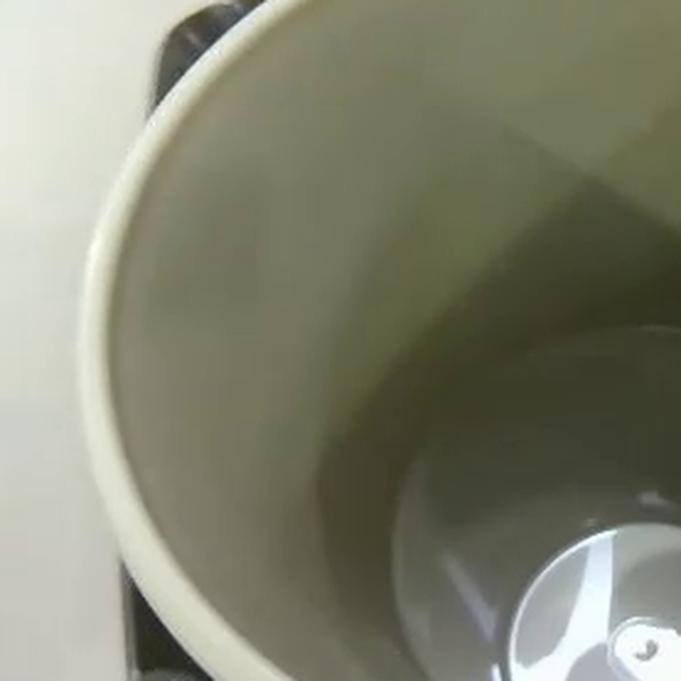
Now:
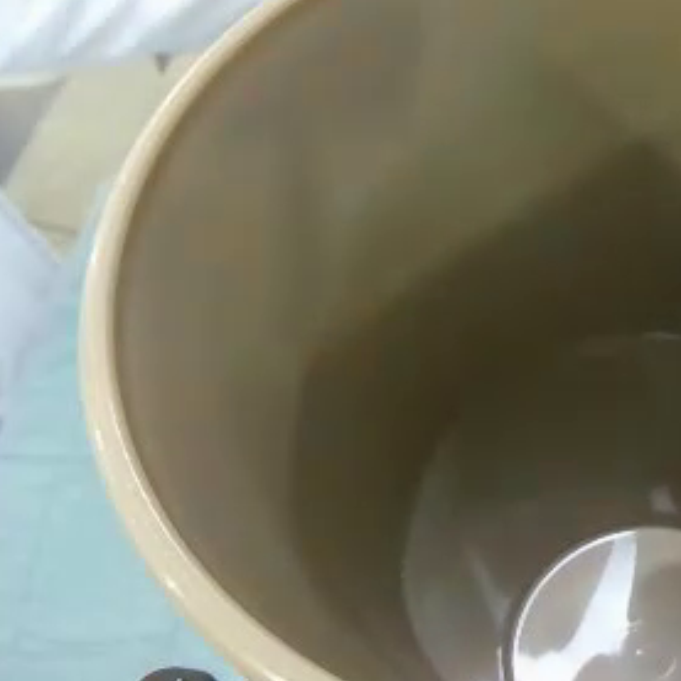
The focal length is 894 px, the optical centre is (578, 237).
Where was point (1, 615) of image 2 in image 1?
out of view
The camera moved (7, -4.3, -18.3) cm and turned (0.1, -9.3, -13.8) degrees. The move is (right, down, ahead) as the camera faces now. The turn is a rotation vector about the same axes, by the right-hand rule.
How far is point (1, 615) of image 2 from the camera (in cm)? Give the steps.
Same point in image 1: out of view, so can't triangulate
Depth ≈ 34.5 cm
